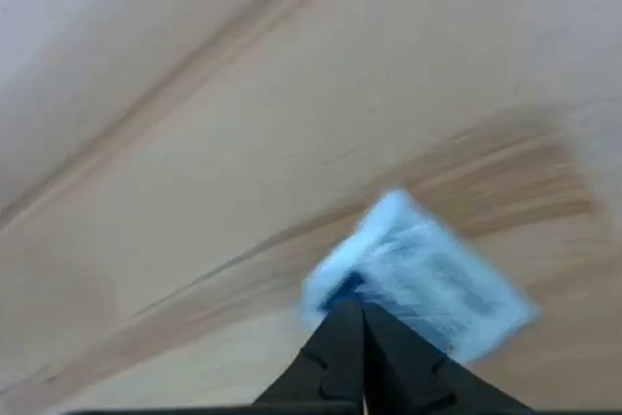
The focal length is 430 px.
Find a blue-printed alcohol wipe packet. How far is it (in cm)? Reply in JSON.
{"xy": [403, 267], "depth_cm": 12.0}
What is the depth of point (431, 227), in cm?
11.7
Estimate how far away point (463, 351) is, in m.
0.12
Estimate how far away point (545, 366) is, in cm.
12.1
